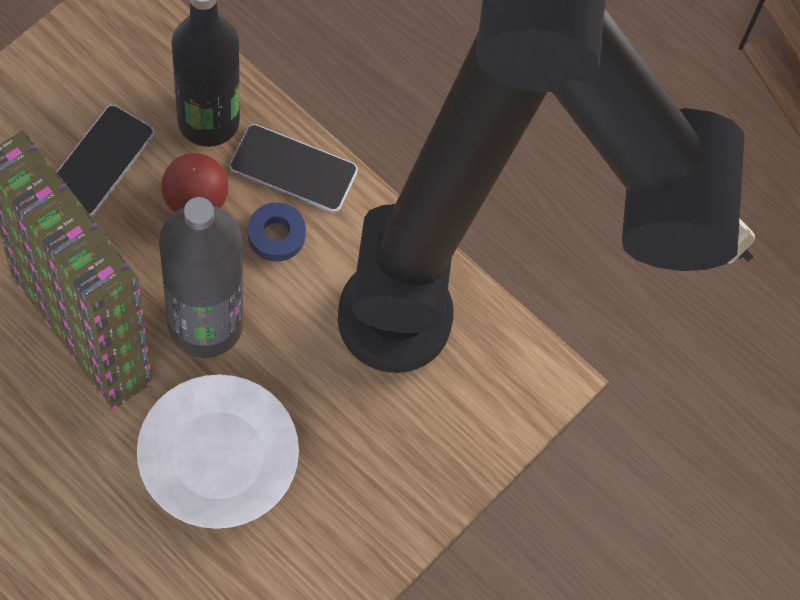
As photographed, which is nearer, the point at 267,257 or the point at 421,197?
the point at 421,197

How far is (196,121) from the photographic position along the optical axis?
2365 millimetres

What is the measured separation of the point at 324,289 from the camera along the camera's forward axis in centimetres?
236.2

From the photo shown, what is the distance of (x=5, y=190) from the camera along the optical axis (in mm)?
2036

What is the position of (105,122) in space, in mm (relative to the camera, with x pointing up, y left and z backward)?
(214, 355, -2416)

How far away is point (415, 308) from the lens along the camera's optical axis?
216.7 centimetres

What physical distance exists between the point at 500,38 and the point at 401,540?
0.798m

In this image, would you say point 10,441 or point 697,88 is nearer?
point 10,441

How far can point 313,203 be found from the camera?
2.396m

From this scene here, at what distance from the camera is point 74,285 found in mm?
2010

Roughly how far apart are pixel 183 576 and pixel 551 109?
150.8 centimetres

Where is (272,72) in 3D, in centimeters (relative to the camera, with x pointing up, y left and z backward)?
(39.5, 22.2, -347.9)

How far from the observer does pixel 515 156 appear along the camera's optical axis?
11.317 feet

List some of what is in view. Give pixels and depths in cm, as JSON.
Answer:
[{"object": "bottle", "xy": [206, 75], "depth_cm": 225.8}]

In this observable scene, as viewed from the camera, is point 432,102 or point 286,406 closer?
point 286,406

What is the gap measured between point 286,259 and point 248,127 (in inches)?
6.99

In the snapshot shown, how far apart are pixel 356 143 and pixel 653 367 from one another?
636mm

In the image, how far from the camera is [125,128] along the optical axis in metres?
2.415
